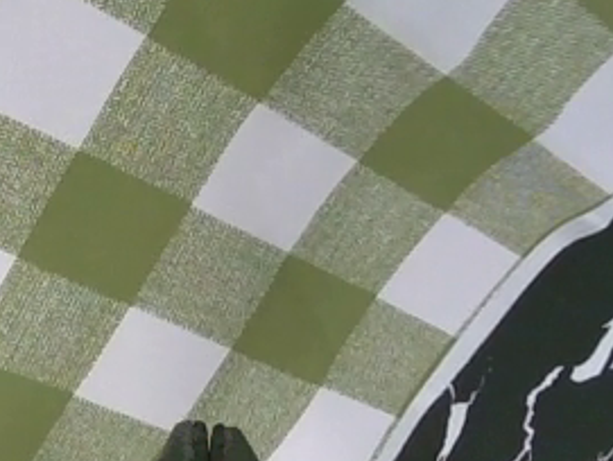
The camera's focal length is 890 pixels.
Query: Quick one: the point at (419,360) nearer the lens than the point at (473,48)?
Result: no
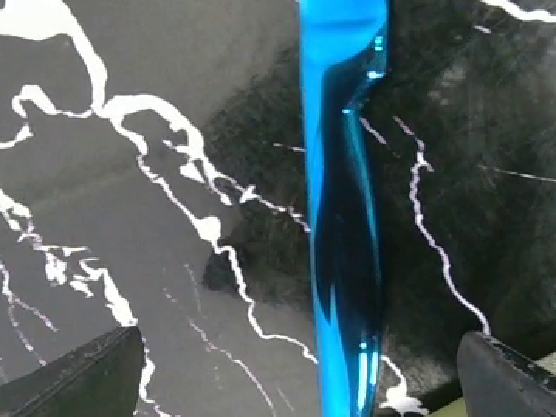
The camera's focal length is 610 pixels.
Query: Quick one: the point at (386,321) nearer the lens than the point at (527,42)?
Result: no
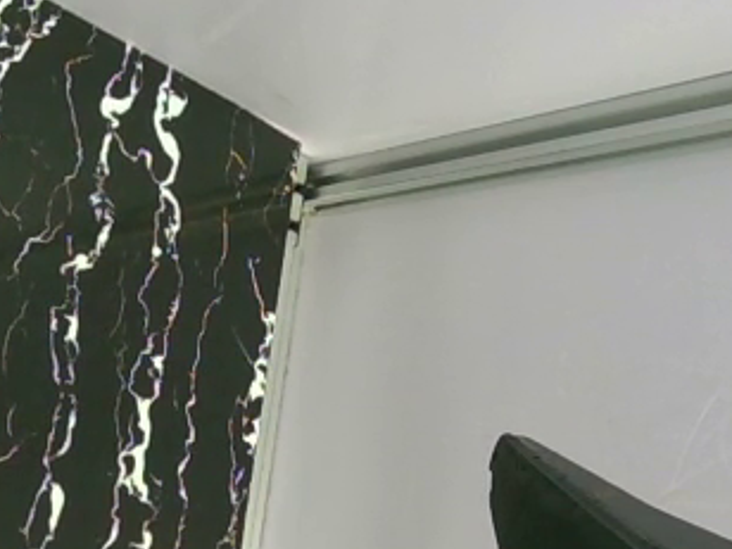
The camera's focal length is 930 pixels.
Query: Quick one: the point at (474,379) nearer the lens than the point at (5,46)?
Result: no
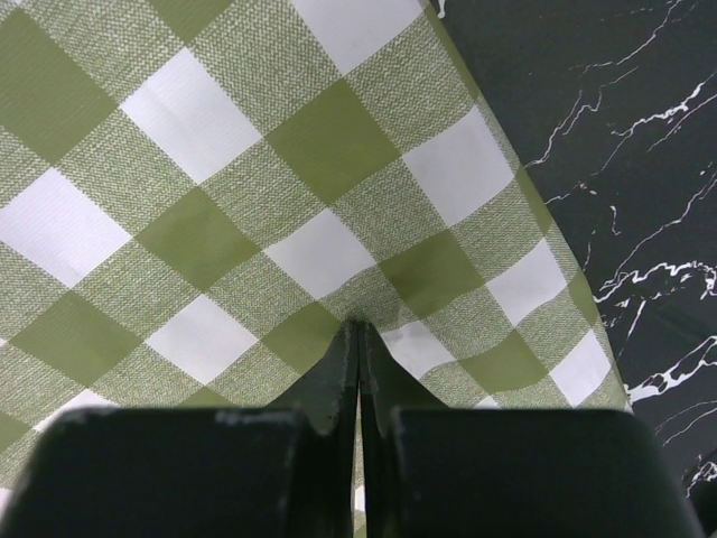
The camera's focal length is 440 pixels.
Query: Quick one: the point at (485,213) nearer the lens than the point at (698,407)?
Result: yes
